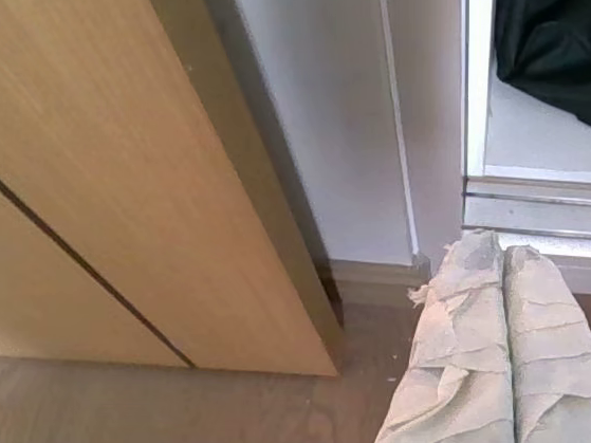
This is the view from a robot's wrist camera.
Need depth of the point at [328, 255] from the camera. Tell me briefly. It's roughly 72.3 cm from the lens.
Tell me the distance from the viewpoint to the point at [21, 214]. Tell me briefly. Roughly 49.5 cm.
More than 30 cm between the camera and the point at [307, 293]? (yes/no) Yes
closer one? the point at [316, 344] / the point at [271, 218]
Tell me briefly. Closer: the point at [271, 218]
